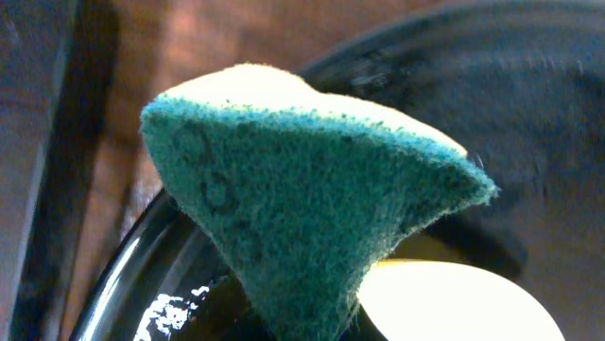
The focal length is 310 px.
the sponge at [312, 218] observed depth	5.7 centimeters
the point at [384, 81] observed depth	10.9 centimeters
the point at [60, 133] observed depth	9.6 centimeters
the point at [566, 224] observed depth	14.4 centimeters
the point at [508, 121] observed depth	12.8 centimeters
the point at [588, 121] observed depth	13.7 centimeters
